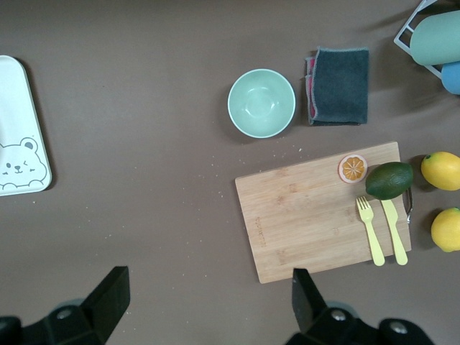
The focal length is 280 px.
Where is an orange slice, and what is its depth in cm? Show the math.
Location: (353, 165)
Edges: (338, 168), (366, 168)
Apparent span = 366 - 338 = 28 px
Real span ≈ 5.5 cm
Distance from the camera = focal length × real span / apparent span = 280 × 5.5 / 28 = 55.0 cm
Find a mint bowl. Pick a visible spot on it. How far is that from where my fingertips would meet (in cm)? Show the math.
Where the fingertips would meet: at (213, 275), depth ≈ 16.4 cm
Mint bowl: at (261, 96), depth ≈ 52.4 cm
Ahead = object depth - fingertip depth = 52.4 - 16.4 = 36.0 cm
Right of the fingertips ≈ 6.6 cm
Down from the fingertips ≈ -20.5 cm
Total distance = √(ahead² + right² + down²) = √(36.0² + 6.6² + (-20.5)²) = 42.0 cm
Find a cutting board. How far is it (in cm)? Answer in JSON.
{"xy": [302, 221], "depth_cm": 56.9}
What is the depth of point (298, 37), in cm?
52.1
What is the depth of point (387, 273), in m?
0.60
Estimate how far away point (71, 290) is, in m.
0.62
